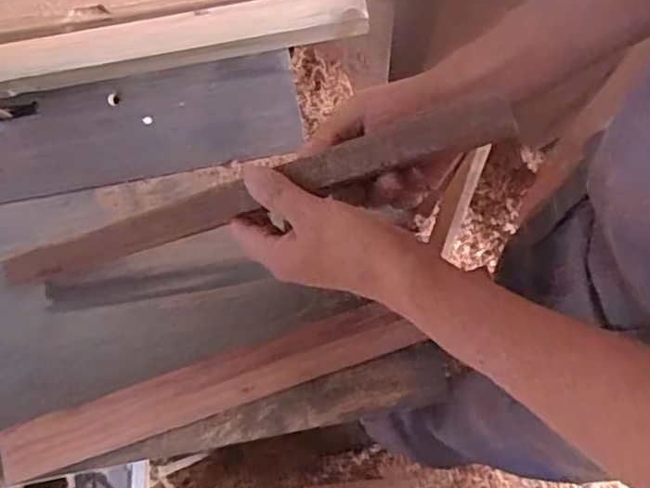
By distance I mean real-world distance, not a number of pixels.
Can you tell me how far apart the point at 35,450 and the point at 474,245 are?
974mm

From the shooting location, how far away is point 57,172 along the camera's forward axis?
626 millimetres

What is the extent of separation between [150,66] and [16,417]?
363 mm

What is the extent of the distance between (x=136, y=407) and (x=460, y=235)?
2.971 feet

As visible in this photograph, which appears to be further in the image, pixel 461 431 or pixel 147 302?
pixel 461 431

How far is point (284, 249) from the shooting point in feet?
1.429

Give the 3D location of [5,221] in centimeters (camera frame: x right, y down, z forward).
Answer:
(-31.9, -2.3, 61.7)

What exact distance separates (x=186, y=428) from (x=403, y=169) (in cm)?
30.2

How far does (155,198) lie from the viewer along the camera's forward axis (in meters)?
0.619

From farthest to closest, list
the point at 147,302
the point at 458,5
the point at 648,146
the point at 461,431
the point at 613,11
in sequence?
the point at 458,5 → the point at 461,431 → the point at 147,302 → the point at 613,11 → the point at 648,146

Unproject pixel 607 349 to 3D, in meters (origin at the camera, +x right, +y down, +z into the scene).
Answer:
(0.161, 0.060, 0.360)

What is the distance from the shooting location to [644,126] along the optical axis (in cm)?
36.8

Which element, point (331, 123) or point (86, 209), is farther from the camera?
point (86, 209)

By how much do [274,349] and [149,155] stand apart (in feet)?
0.787

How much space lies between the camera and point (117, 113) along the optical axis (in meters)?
0.644

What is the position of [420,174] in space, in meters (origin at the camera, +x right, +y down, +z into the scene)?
(0.069, -0.051, 0.454)

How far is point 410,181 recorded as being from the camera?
0.455 metres

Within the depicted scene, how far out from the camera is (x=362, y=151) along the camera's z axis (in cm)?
43.1

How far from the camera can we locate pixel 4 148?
63.4 centimetres

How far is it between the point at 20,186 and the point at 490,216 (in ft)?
3.042

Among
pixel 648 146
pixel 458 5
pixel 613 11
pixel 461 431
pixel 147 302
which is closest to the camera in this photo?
pixel 648 146

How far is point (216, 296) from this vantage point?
59.0cm

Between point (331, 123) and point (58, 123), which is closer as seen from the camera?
point (331, 123)
